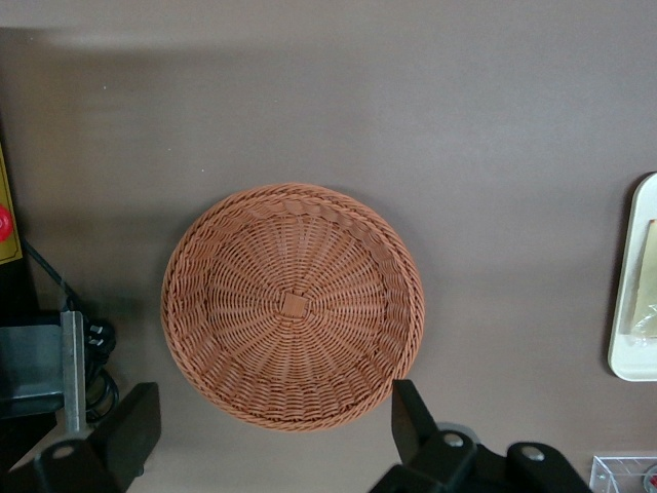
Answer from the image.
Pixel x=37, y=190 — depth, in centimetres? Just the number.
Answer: 46.7
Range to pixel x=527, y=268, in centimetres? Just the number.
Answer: 48.3
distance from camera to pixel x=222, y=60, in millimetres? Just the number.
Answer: 434
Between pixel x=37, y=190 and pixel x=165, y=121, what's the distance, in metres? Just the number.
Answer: 0.177
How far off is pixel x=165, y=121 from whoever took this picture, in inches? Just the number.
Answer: 17.7
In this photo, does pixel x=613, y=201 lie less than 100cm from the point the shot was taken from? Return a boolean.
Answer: true
